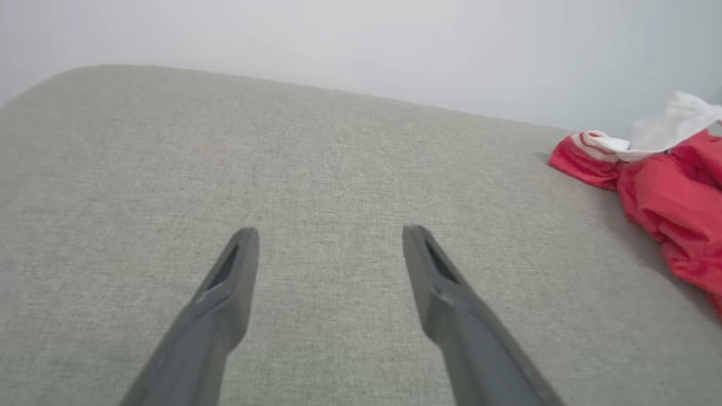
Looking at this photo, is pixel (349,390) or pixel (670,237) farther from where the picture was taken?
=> Pixel (670,237).
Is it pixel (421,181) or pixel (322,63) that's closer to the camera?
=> Pixel (421,181).
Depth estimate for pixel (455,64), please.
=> 555 millimeters.
